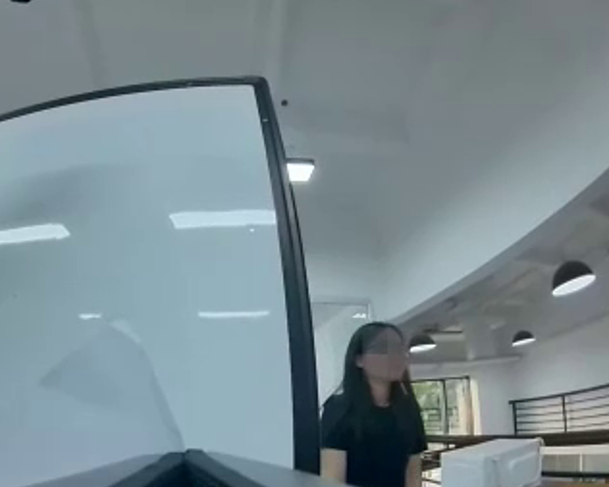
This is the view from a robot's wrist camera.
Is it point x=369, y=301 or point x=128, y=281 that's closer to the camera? point x=128, y=281
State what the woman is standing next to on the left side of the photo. She is next to a large, pale glossy panel with a dark frame.
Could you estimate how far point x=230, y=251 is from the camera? approx. 24.9 cm
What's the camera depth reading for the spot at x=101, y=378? approx. 16.3 cm
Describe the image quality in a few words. Soft and slightly blurry, with muted colours.
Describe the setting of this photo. It is an indoor space with pale walls, a high ceiling and a dark railing.
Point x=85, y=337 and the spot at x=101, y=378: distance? approx. 3.7 cm
